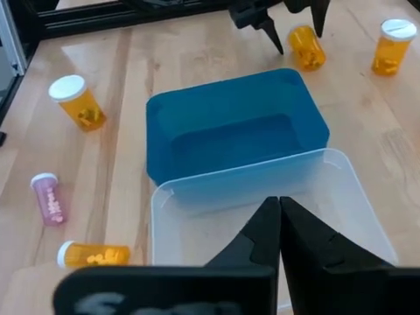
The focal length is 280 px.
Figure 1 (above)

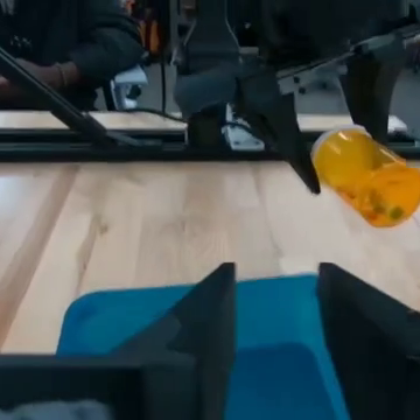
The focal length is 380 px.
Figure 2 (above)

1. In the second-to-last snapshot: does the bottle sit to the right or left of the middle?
left
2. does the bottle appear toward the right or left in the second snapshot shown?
right
